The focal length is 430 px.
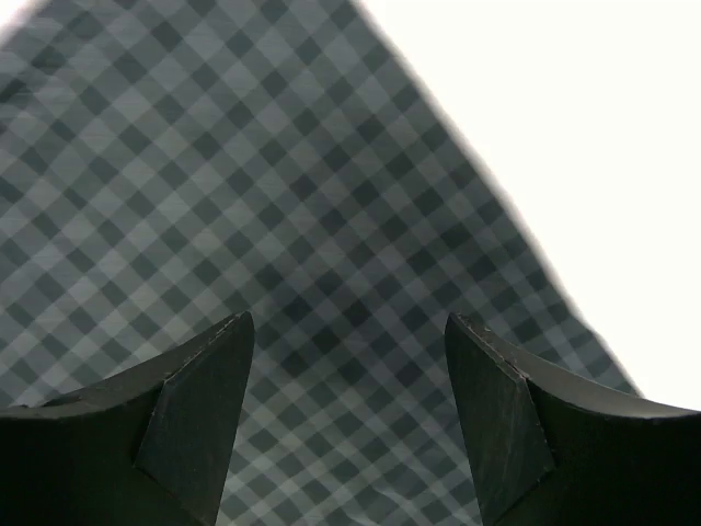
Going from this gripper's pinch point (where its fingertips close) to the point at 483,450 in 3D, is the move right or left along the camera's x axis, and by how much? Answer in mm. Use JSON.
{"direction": "right", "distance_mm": 34}

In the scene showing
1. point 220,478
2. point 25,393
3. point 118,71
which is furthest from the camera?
point 25,393

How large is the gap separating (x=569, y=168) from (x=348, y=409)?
0.436 feet

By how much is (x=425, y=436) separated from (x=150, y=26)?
19.4cm

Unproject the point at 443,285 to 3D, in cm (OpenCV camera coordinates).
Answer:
(3.9, 1.0, 17.5)

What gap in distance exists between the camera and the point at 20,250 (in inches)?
6.31

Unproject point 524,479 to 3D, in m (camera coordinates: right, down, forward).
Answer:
(0.033, 0.041, 0.081)

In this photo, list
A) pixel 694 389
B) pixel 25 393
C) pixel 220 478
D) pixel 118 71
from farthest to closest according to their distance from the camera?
pixel 694 389 > pixel 25 393 > pixel 118 71 > pixel 220 478

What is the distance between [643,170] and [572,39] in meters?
0.059

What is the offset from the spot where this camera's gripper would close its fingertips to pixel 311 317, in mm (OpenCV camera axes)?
(-14, 2, 25)

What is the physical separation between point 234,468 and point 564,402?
0.164 m

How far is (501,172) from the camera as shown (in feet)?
0.538

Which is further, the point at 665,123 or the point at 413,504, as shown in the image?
the point at 413,504

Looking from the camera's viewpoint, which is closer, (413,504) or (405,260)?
(405,260)

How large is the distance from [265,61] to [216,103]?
23mm

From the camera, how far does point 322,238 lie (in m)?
0.166

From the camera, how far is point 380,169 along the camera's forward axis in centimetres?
16.1

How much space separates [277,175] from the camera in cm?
16.1

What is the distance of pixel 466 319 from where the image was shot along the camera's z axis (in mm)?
133

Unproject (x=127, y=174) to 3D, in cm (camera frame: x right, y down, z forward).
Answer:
(-8.1, -3.2, 15.8)

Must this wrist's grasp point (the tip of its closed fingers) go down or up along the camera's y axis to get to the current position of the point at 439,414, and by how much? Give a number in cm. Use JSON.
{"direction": "down", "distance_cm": 4.6}

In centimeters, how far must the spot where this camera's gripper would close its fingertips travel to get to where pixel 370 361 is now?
3.8

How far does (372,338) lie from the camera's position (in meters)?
0.177

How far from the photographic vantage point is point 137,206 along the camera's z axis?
161 mm

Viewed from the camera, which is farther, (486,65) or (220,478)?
(486,65)

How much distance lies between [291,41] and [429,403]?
0.505ft

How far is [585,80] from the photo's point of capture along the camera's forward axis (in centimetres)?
15.9
